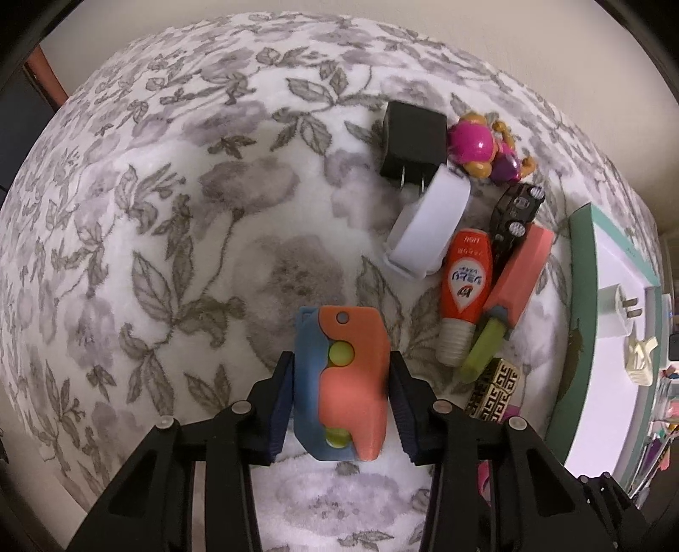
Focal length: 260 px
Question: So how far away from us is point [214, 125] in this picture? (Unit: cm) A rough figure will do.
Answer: Point [214, 125] has a depth from the camera of 16 cm.

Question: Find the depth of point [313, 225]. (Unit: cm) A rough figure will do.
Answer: The z-distance from the camera to point [313, 225] is 15 cm.

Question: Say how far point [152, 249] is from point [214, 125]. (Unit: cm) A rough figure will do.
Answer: The estimated distance from point [214, 125] to point [152, 249] is 11 cm.

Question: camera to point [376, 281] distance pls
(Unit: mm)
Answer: From the viewpoint of this photo, point [376, 281] is 144 mm away.

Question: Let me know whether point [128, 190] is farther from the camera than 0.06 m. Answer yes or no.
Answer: Yes.

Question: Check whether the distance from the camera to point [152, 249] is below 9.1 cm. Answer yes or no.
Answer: No.

